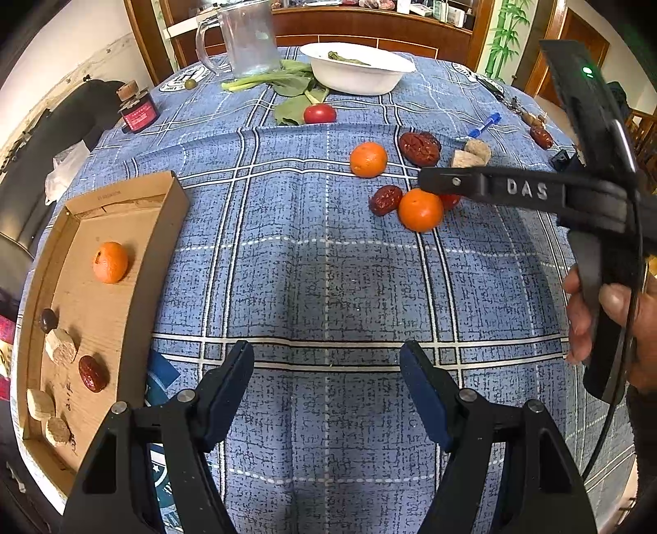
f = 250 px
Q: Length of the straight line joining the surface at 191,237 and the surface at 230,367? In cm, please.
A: 13.5 centimeters
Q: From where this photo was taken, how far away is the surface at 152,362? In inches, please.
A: 5.6 inches
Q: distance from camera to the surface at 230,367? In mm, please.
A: 89 millimeters
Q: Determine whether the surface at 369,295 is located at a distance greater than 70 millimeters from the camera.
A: yes
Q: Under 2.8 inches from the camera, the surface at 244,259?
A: no
